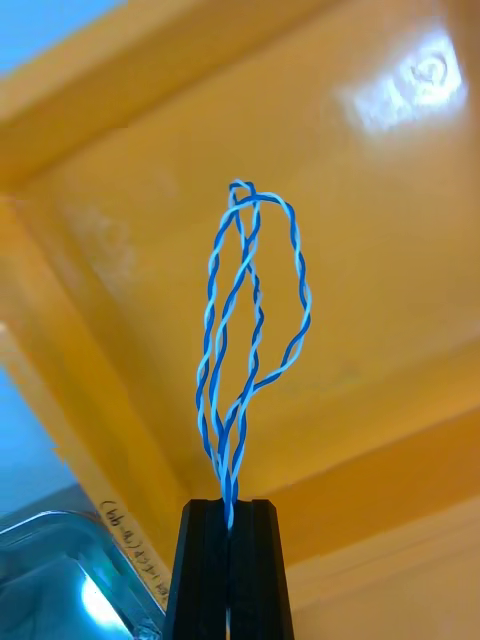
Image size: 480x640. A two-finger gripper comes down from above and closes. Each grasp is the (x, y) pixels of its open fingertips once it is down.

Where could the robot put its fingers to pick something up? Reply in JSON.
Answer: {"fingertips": [[206, 447], [259, 447]]}

